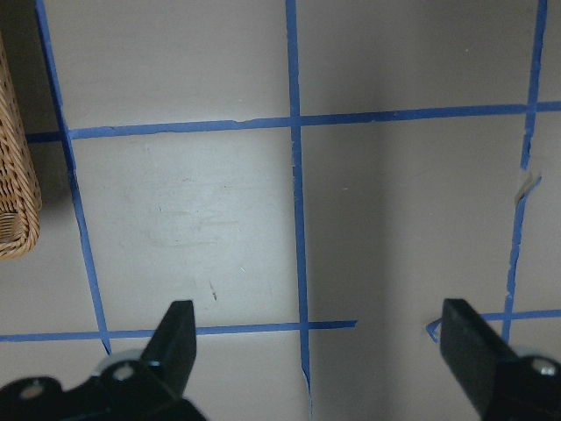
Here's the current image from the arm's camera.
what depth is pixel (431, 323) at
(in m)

Roughly 0.482m.

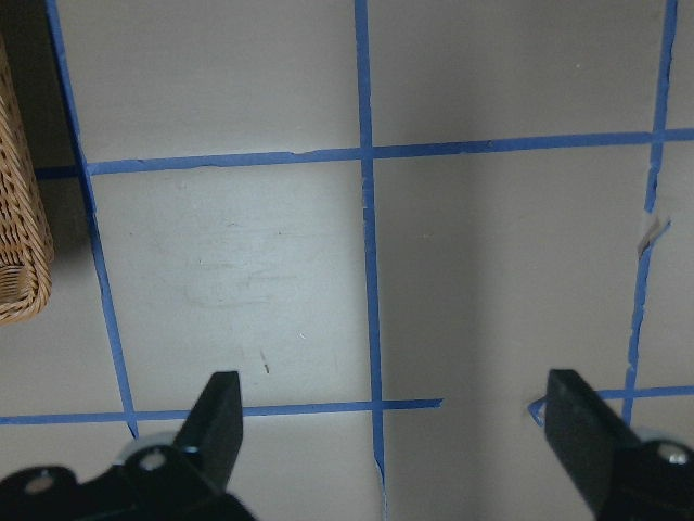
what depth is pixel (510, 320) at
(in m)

Roughly 0.459m.

